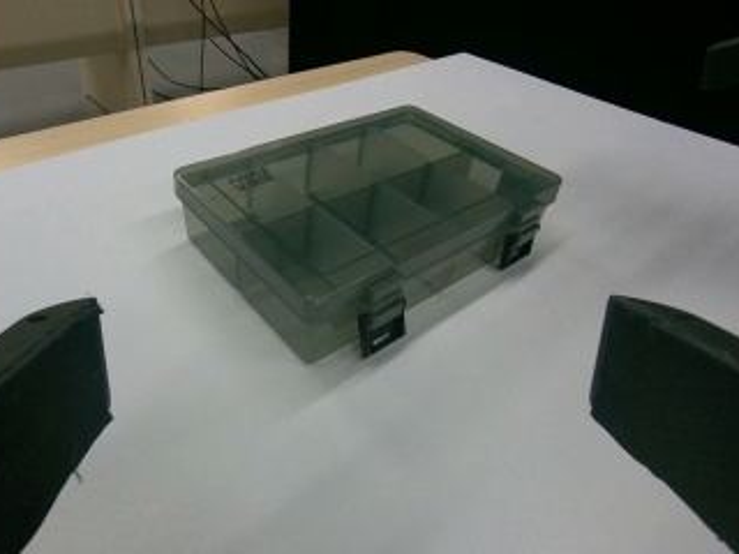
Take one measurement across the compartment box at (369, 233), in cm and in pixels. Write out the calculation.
Actual span ≈ 20.8 cm
Edges: (225, 274), (559, 181)
Apparent span = √((559 - 225)² + (274 - 181)²) = 347 px
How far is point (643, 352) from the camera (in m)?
0.08
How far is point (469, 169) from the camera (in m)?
0.34
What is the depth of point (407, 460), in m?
0.21
